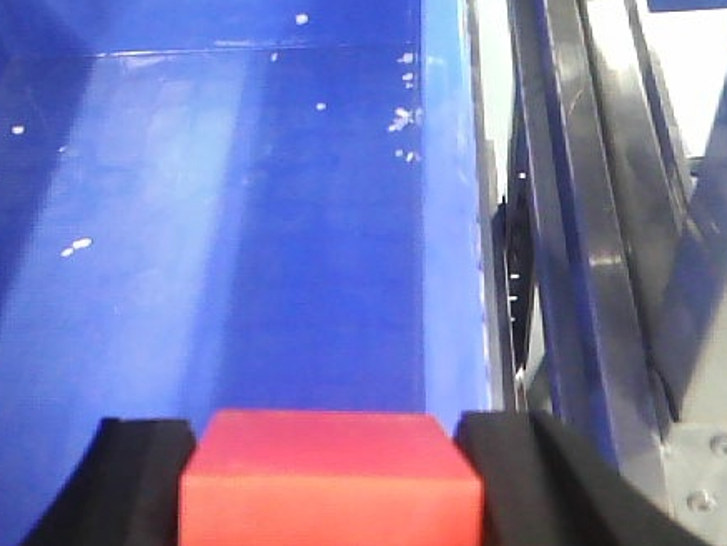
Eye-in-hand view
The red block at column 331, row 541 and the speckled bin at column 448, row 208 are 203 millimeters apart.
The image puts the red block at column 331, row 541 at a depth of 90 millimeters.
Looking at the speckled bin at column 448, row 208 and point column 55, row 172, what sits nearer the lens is the speckled bin at column 448, row 208.
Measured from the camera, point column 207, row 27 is 591 millimeters away.
